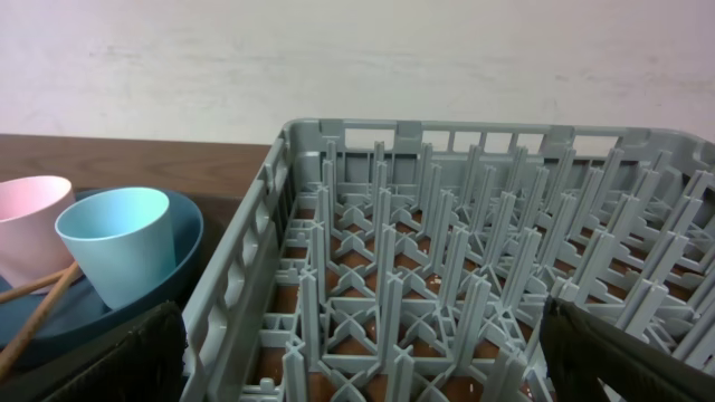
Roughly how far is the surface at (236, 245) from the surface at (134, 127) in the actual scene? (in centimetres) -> 50.5
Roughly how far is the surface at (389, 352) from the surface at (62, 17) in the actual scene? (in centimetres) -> 65.9
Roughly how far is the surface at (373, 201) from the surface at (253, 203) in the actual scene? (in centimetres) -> 18.6
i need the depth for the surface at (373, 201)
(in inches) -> 16.9
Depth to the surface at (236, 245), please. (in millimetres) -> 235
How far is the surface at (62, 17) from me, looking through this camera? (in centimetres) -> 53.4
